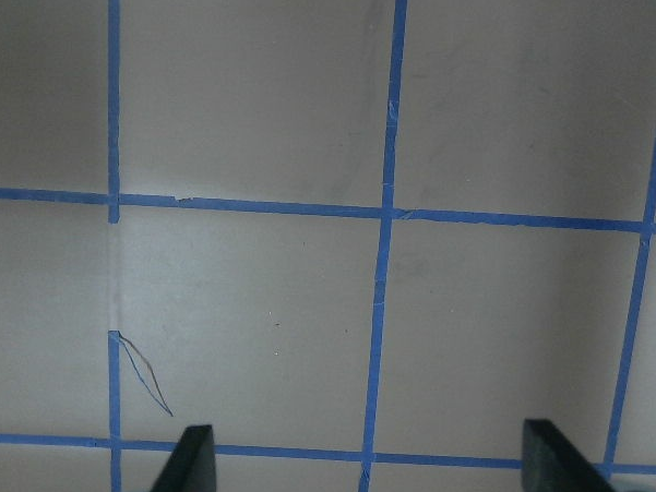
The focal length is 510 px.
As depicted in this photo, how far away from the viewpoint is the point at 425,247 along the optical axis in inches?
18.30

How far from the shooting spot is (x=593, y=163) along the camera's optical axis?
45.3cm

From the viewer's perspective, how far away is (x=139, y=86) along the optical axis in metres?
0.442

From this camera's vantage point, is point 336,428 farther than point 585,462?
Yes

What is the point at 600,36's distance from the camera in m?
0.436

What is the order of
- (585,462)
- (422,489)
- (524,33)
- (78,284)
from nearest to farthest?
(585,462)
(524,33)
(78,284)
(422,489)

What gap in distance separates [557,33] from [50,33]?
43.4 centimetres

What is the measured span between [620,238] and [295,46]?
0.339 metres

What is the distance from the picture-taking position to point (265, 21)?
1.422 feet

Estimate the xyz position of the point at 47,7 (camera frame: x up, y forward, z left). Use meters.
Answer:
(0.203, 0.431, 0.238)

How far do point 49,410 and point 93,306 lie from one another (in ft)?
0.384

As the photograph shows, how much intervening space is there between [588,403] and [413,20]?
0.393m

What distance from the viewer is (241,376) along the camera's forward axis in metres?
0.485

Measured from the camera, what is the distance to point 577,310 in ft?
1.557

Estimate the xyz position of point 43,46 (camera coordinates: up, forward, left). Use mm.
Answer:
(172, 436, 245)

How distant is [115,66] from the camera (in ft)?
1.439

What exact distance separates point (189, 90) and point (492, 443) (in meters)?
0.437

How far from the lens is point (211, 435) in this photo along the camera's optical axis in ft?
0.470

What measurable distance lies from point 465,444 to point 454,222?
0.220 meters

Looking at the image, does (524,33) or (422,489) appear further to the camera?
(422,489)

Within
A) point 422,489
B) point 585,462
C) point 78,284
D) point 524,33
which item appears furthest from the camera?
point 422,489

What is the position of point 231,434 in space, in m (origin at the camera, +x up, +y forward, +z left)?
(-0.184, 0.494, 0.094)

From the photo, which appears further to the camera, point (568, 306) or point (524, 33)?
point (568, 306)
